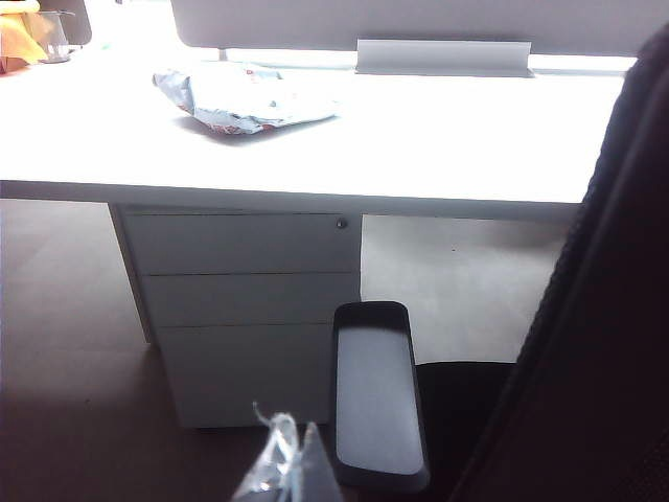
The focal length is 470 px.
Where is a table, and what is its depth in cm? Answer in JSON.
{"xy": [439, 137], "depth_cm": 66.8}
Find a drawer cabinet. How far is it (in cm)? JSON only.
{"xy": [246, 303], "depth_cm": 87.6}
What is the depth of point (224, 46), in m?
1.093
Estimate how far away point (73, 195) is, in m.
0.536
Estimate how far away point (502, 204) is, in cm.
50.7
